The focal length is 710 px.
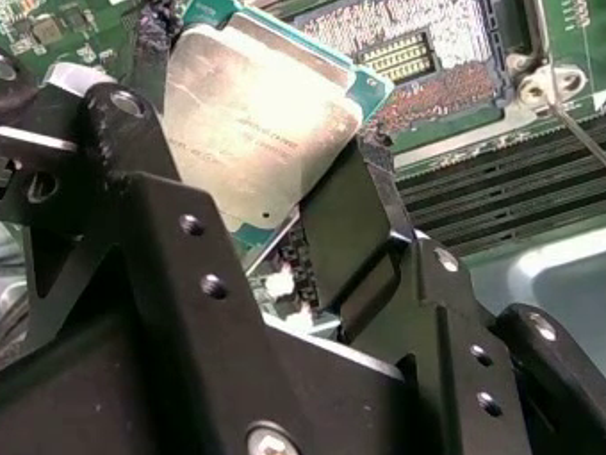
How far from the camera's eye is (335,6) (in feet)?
0.65

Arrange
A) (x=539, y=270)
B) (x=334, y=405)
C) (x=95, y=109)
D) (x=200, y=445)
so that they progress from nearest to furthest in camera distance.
(x=200, y=445), (x=334, y=405), (x=95, y=109), (x=539, y=270)

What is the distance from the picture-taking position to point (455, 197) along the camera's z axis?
9.76 inches

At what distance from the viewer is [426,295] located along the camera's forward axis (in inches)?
4.57

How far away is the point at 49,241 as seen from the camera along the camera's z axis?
11.2 cm

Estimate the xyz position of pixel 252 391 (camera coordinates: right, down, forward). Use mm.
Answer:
(-5, 16, 71)

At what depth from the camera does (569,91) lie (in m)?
0.23

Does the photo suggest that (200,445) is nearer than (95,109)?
Yes

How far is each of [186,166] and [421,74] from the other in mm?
95

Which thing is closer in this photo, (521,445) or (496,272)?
(521,445)

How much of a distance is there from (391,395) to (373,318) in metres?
0.03

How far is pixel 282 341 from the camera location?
0.09 m

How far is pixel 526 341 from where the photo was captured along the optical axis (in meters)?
0.12

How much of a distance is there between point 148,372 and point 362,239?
2.71 inches

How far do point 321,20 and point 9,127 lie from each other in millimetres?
119

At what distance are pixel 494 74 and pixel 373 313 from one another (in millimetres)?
119

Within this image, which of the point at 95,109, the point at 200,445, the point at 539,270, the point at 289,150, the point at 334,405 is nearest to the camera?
the point at 200,445

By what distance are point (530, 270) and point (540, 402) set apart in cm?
15.9

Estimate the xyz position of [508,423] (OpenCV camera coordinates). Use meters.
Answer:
(0.025, 0.024, 0.094)

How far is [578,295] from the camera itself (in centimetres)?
25.3

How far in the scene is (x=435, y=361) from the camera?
99 mm

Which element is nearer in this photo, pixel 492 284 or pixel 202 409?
pixel 202 409

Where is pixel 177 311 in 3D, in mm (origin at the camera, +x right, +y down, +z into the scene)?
(-13, 9, 75)
